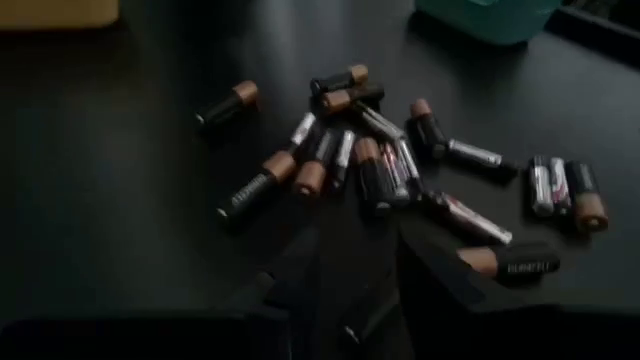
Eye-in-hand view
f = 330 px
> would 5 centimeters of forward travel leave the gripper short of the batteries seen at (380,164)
Yes
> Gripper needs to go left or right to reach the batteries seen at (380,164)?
Right
